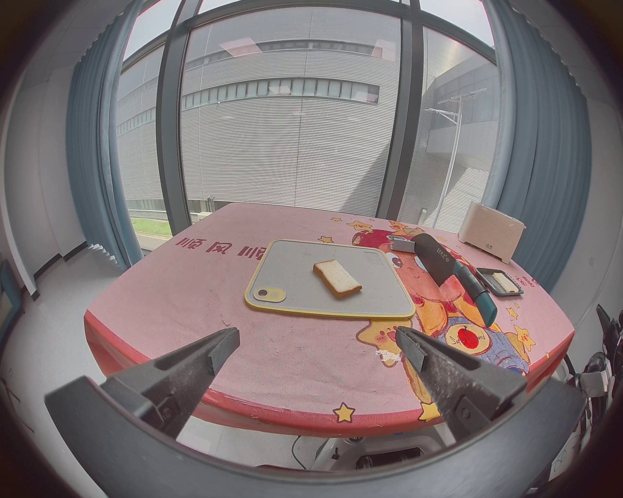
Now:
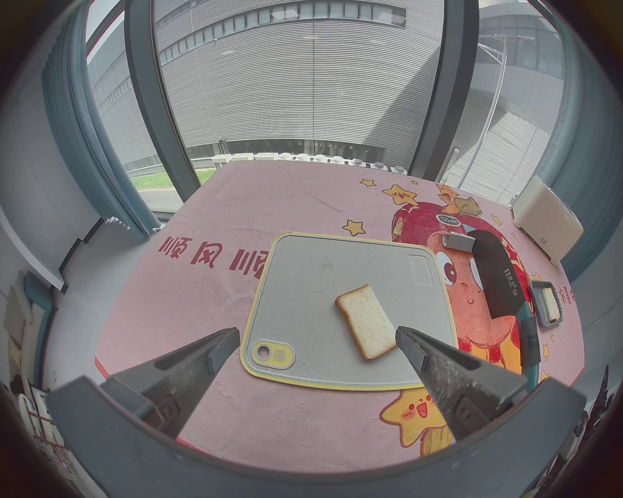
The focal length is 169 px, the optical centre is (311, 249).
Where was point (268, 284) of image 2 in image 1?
[267, 261]
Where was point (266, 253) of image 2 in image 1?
[264, 248]
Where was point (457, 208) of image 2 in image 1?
[404, 233]
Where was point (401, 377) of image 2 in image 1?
[368, 310]
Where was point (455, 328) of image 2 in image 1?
[406, 289]
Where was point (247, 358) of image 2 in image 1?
[249, 296]
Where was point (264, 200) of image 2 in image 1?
[262, 224]
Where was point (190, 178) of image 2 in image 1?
[185, 221]
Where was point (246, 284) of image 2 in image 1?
[251, 262]
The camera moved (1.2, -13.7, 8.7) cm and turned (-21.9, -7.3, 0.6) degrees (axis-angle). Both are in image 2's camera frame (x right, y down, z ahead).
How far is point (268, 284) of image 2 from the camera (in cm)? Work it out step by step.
Match in image 1: (267, 261)
Lens distortion: small
Corrected for the turn = (267, 261) rotated by (21.9, 7.3, -0.6) degrees = (288, 195)
Shift in y = 195 - 284 = -89 px
Pixels from centre = 195 - 249 = -54 px
Depth = (focal length * move down - pixels from centre * move ahead) / shift = (169 * (-13.7) - (-54) * 8.7) / (-89) = (-2315.3 - (-469.8)) / (-89) = -1845.5 / (-89) = 20.7 cm
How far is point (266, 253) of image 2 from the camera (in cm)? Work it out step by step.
Match in image 1: (264, 248)
Lens distortion: small
Corrected for the turn = (264, 248) rotated by (21.9, 7.3, -0.6) degrees = (284, 181)
Shift in y = 181 - 253 = -72 px
Pixels from centre = 181 - 249 = -68 px
Depth = (focal length * move down - pixels from centre * move ahead) / shift = (169 * (-13.7) - (-68) * 8.7) / (-72) = (-2315.3 - (-591.6)) / (-72) = -1723.7 / (-72) = 23.9 cm
